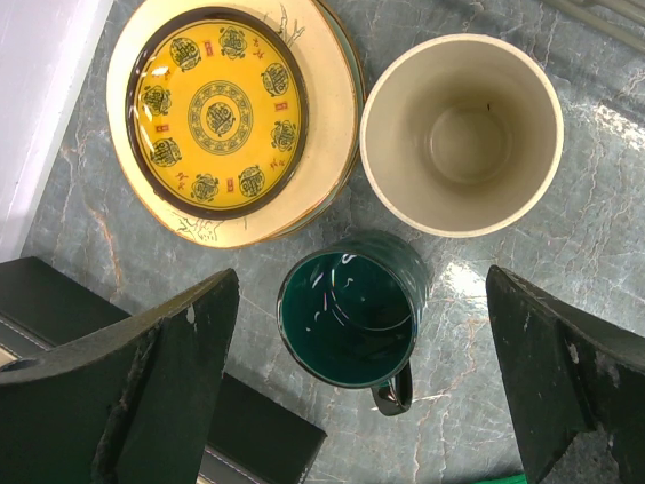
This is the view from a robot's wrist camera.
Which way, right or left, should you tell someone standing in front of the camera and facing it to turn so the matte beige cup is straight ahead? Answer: left
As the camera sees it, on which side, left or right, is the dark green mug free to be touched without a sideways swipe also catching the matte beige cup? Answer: left
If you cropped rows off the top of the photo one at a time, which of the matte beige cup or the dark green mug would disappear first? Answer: the matte beige cup
